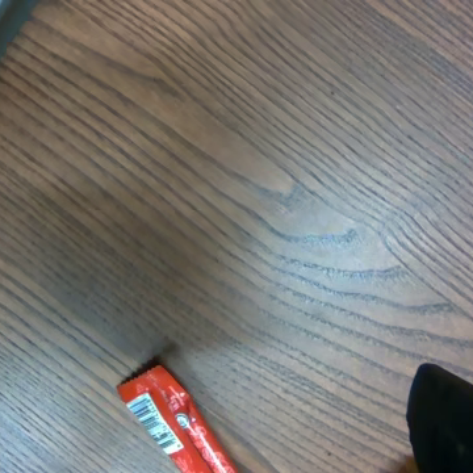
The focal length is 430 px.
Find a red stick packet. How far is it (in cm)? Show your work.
Position in the image: (158, 401)
Edge pixels: (159, 443), (197, 411)
Apparent size = √((197 - 159)² + (443 - 411)²) = 50 px
True size ≈ 2.6 cm
Depth = focal length · true size / apparent size = 430 · 2.6 / 50 = 22.4 cm
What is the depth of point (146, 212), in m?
0.221
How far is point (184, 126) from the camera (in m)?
0.217
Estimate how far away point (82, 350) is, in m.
0.228
